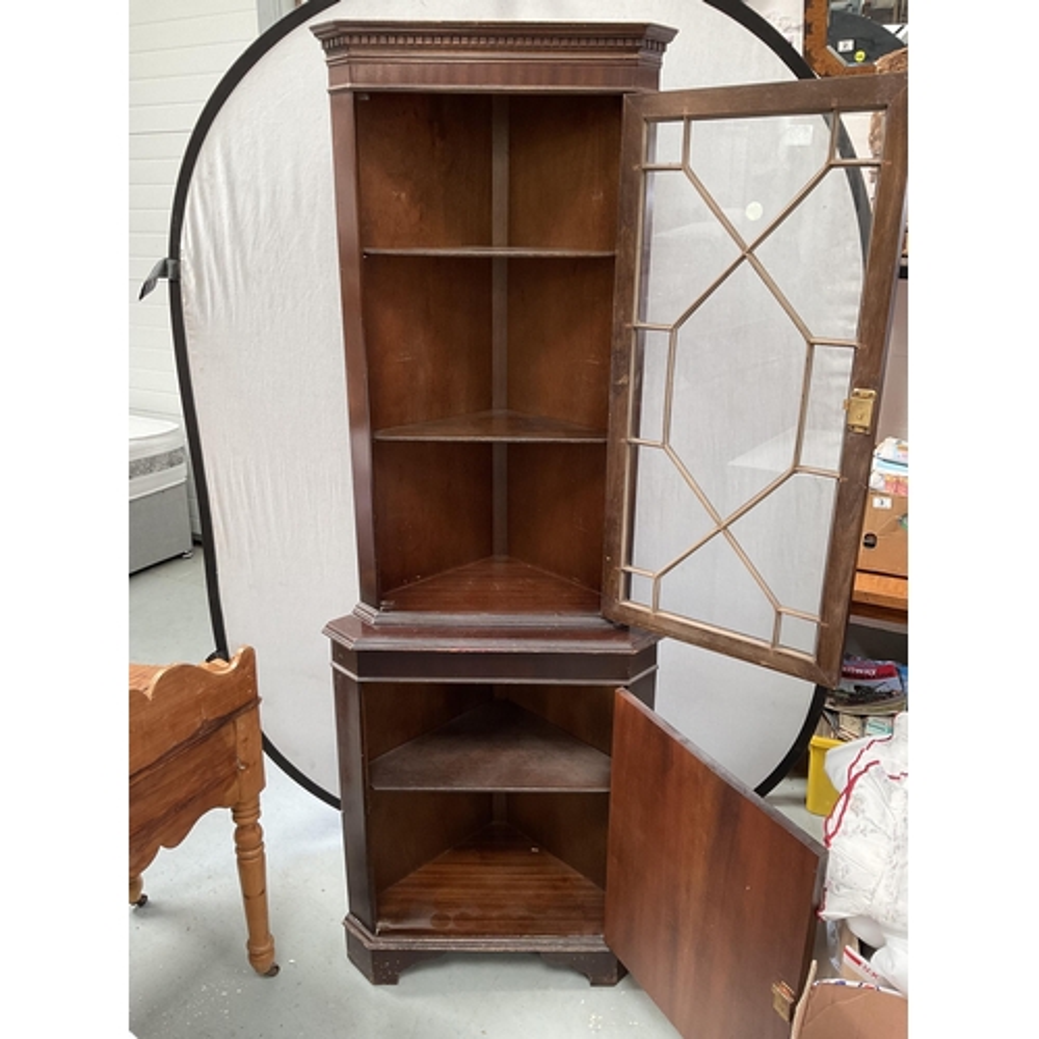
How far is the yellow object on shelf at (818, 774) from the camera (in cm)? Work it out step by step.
Opposite edges: (827, 737), (821, 818)
True size ≈ 21.0 cm
Apparent size = √((827 − 821)² + (818 − 737)²) = 81 px
Focal length ≈ 890 px
Distance from the camera = focal length × true size ÷ apparent size = 890 × 21.0 ÷ 81 = 230.7 cm
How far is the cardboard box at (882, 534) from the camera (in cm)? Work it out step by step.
Opposite edges: (894, 494), (882, 574)
True size ≈ 19.8 cm
Apparent size = √((894 − 882)² + (574 − 494)²) = 81 px
Distance from the camera = focal length × true size ÷ apparent size = 890 × 19.8 ÷ 81 = 217.6 cm
